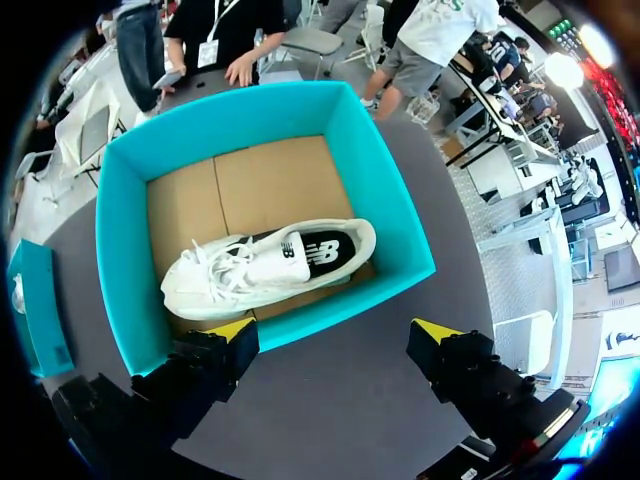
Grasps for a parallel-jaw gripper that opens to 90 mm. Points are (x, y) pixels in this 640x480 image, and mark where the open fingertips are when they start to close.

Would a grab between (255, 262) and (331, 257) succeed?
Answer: No

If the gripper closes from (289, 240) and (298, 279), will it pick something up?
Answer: No

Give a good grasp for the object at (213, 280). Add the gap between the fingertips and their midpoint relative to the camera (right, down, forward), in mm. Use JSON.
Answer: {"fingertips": [[272, 225], [299, 298]], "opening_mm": 89, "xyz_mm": [-56, 18, 232]}

